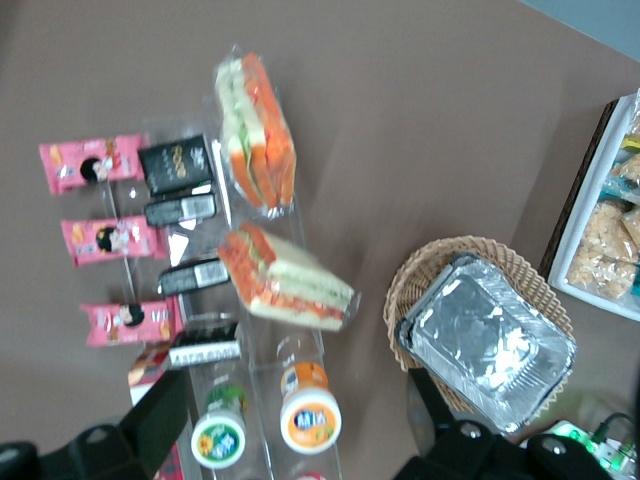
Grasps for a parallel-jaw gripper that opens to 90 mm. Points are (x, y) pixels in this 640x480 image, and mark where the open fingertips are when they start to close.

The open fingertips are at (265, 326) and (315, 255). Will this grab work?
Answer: Yes

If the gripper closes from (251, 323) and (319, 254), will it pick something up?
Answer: Yes

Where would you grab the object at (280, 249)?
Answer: [[271, 327], [315, 256]]

